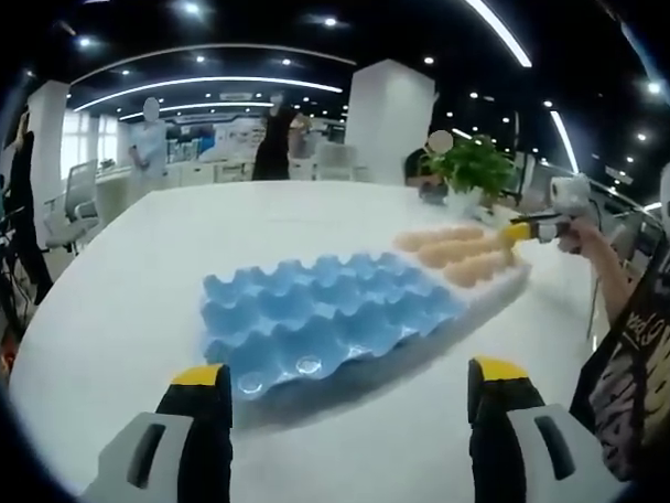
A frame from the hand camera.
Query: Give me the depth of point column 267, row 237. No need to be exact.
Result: Depth: 40 cm.
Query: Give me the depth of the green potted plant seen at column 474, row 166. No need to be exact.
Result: Depth: 68 cm.
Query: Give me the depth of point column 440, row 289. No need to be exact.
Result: Depth: 23 cm.
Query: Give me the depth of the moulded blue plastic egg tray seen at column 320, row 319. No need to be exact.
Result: Depth: 17 cm.
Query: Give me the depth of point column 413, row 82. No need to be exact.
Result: Depth: 280 cm.
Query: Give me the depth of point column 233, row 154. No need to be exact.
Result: Depth: 242 cm.
